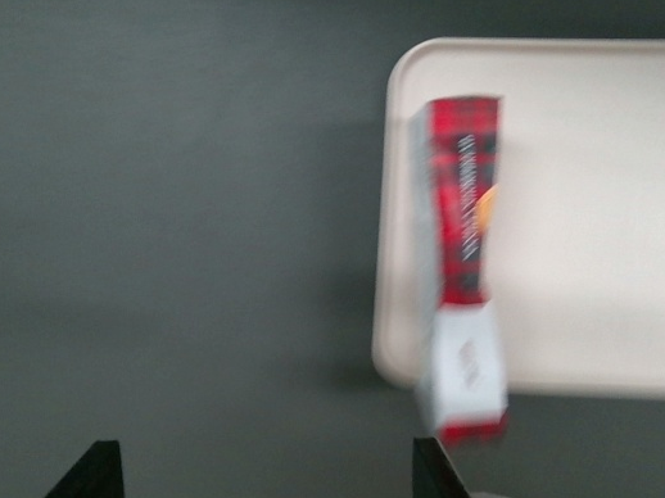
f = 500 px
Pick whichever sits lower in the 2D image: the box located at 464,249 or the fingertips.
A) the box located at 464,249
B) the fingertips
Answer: B
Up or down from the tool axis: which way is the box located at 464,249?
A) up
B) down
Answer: A
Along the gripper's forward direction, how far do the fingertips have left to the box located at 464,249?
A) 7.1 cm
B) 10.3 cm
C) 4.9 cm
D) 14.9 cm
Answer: D
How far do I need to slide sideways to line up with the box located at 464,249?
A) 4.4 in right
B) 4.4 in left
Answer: A
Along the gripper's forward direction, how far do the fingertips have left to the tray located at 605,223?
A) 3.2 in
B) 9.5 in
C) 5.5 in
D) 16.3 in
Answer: B
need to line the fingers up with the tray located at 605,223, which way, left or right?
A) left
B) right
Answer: B
